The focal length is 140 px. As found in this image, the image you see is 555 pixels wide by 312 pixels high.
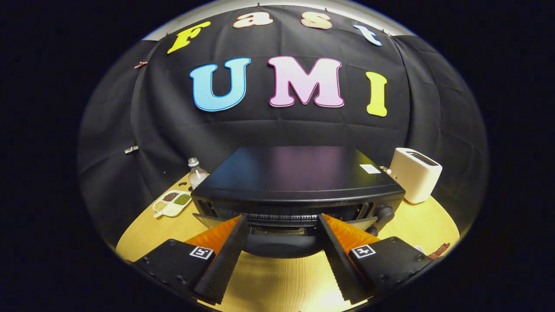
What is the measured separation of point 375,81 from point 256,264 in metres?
1.01

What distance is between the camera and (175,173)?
0.62 metres

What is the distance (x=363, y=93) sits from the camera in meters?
0.57

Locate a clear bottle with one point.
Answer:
[196, 173]

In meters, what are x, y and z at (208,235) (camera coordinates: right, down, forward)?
(-0.062, 0.071, 0.093)

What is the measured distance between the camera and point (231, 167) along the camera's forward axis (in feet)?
0.82

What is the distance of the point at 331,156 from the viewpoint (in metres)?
0.28

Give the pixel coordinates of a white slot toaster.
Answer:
[416, 173]

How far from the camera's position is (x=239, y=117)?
60.7cm

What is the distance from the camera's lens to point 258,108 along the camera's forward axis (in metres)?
0.60

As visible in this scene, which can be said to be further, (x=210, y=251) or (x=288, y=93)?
(x=288, y=93)

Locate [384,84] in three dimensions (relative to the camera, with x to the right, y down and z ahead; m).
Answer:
(0.605, -0.521, 0.542)

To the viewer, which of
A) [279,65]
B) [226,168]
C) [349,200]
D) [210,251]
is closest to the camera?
[210,251]

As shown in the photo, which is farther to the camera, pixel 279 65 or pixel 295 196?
pixel 279 65

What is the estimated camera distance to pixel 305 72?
1.773ft

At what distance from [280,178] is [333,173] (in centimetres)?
8.5

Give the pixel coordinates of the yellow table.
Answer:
(143, 236)

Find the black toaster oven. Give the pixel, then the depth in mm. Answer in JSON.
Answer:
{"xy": [295, 173], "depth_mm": 224}

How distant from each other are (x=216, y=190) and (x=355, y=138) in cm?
70.8

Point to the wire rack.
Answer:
[282, 218]

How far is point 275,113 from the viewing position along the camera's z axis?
2.025 feet

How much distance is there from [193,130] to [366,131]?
0.89 meters
